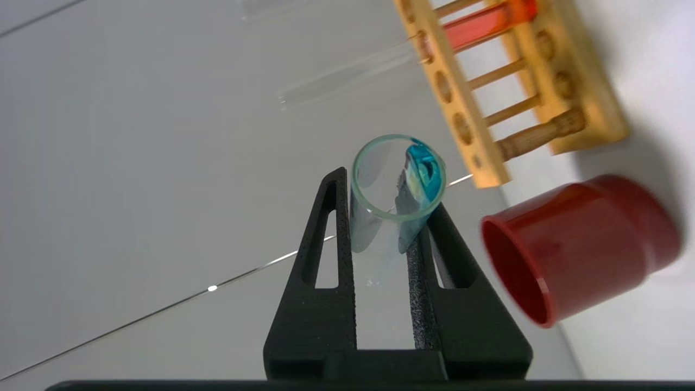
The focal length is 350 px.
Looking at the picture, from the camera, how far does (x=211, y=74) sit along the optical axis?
44.2 centimetres

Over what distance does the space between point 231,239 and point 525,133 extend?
0.36m

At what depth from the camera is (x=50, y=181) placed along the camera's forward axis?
17.63 inches

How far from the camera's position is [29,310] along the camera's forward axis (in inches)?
17.83

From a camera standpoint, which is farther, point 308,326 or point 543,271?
point 543,271

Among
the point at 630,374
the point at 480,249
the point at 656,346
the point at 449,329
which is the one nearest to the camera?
the point at 449,329

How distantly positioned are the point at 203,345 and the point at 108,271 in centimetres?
15.6

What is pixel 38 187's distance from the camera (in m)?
0.45

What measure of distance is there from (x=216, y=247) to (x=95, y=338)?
201mm

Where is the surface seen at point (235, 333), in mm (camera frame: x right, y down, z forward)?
(-139, 180, 448)

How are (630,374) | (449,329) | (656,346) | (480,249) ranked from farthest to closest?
(480,249) → (630,374) → (656,346) → (449,329)

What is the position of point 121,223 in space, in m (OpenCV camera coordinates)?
(-0.286, 0.039, 0.448)

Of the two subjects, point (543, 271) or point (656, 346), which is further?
point (656, 346)

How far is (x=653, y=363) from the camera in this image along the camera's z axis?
0.29m

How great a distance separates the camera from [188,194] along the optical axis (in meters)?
0.45

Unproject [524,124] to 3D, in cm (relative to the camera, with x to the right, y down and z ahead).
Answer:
(16.9, -6.4, 32.6)

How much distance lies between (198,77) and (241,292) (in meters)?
0.28

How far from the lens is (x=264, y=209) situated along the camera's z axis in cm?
44.5

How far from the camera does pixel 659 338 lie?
273 mm

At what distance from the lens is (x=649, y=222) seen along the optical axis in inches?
8.27

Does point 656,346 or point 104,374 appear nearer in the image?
point 656,346

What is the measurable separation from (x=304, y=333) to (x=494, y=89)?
345 millimetres

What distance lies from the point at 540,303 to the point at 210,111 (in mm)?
409
